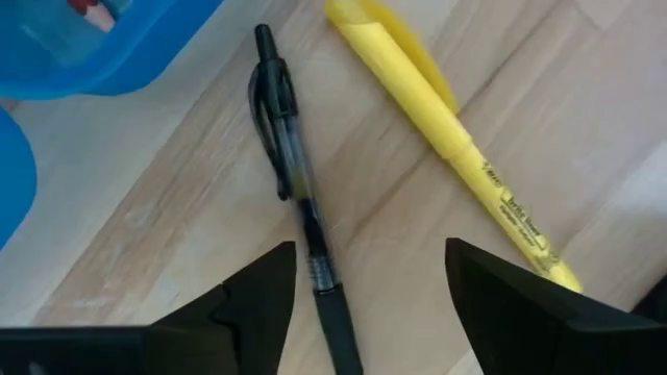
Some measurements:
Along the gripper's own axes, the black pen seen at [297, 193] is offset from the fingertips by 2cm left, 2cm up and 1cm forward.
